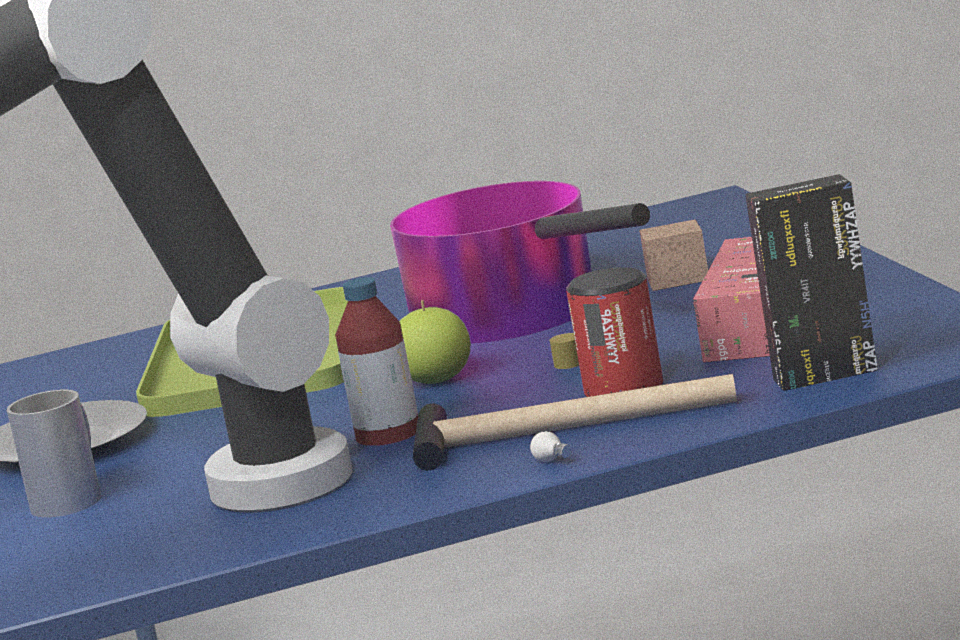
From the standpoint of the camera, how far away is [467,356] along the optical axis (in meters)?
2.618

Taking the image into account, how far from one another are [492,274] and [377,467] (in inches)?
14.13

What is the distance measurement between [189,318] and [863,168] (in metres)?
3.021

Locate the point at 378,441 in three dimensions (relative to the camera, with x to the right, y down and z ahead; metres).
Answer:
(-0.093, 0.111, 2.474)

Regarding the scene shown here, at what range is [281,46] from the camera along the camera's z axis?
5303 mm

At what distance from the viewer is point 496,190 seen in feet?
9.467

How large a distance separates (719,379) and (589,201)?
290.8cm

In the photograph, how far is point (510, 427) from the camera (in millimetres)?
2414

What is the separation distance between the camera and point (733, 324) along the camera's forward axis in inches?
99.36

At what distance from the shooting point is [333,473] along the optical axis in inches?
93.19

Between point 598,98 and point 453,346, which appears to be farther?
point 598,98

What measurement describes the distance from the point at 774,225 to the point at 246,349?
47.7 cm

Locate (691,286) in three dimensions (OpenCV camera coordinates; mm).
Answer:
(219, -35, 2797)

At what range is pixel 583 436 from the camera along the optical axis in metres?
2.398

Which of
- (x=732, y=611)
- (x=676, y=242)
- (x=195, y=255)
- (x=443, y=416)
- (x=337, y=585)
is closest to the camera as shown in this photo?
(x=195, y=255)

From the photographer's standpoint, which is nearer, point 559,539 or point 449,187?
point 559,539

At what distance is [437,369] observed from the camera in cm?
259.7
